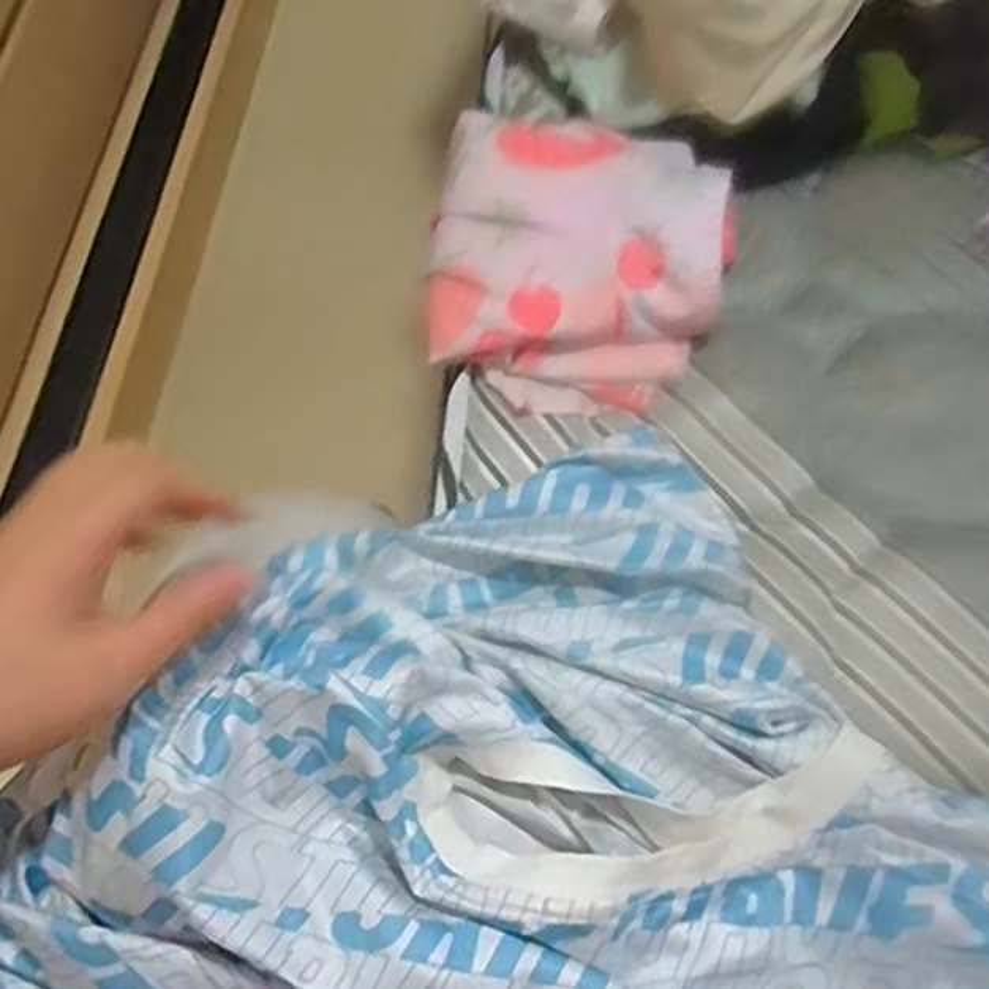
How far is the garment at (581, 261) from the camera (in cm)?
50.4
